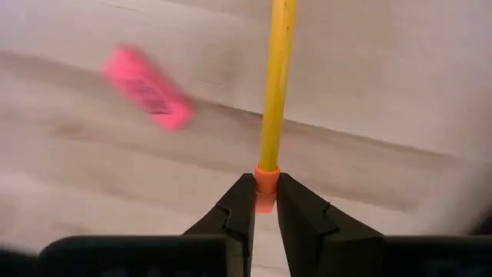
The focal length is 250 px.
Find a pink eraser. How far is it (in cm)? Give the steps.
Pixel: (144, 85)
Edges: (111, 55), (185, 122)
Span in the image = √((185 − 111)² + (122 − 55)²) = 100 px
Real span ≈ 5.1 cm
Distance from the camera = focal length × real span / span in the image = 250 × 5.1 / 100 = 12.8 cm
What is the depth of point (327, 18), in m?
0.11
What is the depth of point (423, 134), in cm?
12.9
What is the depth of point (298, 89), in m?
0.13
